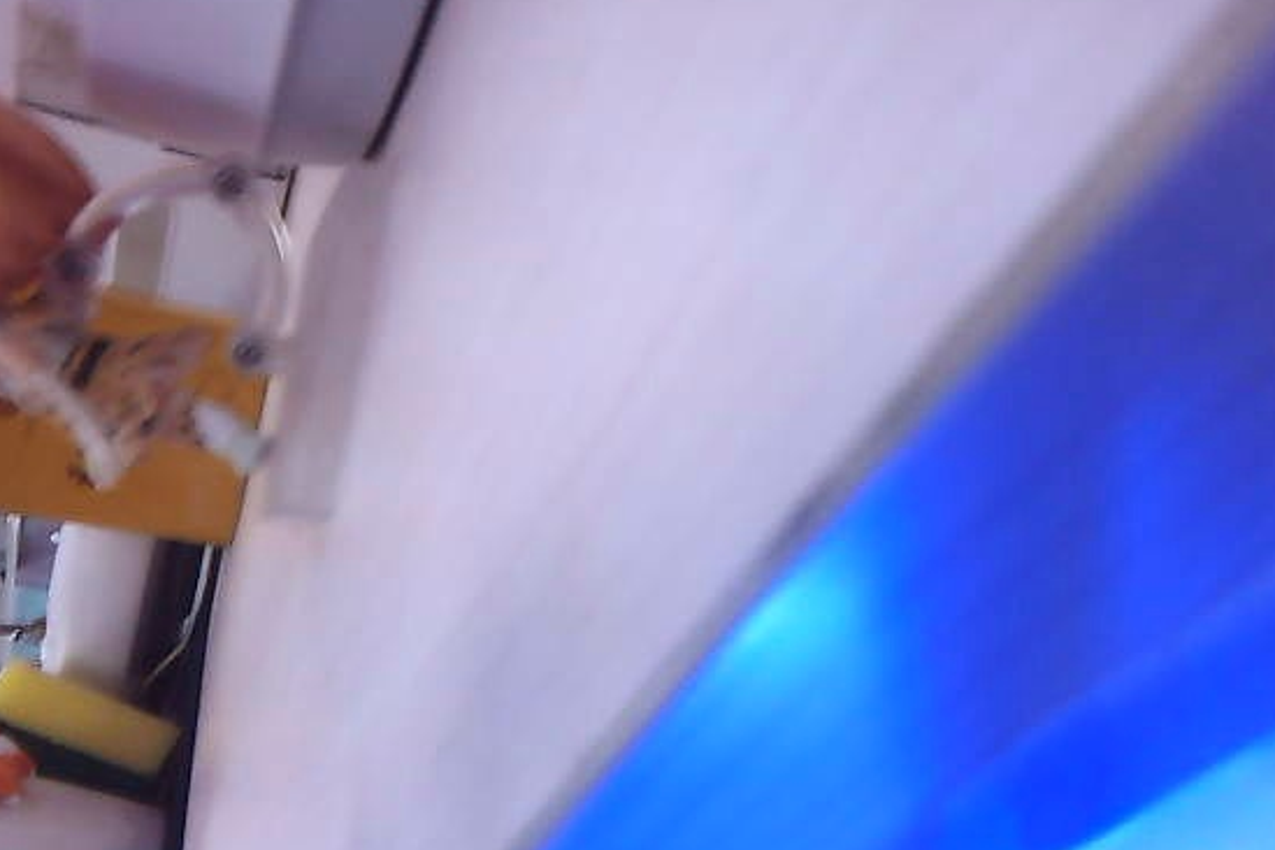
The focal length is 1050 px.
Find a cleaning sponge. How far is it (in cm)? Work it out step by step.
Location: (89, 737)
Endpoints: (50, 775), (87, 690)
Size in the image = sqrt((87 - 50)^2 + (775 - 690)^2) = 93 px
True size ≈ 3.6 cm
Depth = focal length * true size / size in the image = 1050 * 3.6 / 93 = 40.6 cm
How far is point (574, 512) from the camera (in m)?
0.070
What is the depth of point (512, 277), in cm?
9.6
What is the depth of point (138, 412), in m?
0.180
